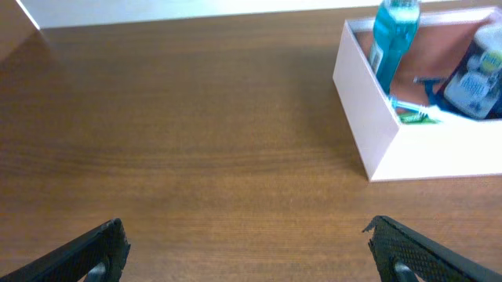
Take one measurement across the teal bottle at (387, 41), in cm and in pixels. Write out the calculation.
Physical span ≈ 3.8 cm
Opposite edges: (374, 36), (408, 49)
Apparent span = √((408 − 374)² + (49 − 36)²) = 36 px
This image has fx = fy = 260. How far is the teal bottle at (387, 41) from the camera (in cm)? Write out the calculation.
Distance = focal length × physical span / apparent span = 260 × 3.8 / 36 = 27.4 cm
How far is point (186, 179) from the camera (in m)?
0.308
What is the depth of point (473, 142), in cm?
22.7
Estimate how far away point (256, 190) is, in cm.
29.1
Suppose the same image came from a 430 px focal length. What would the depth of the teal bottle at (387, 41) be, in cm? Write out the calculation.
Distance = focal length × physical span / apparent span = 430 × 3.8 / 36 = 45.4 cm
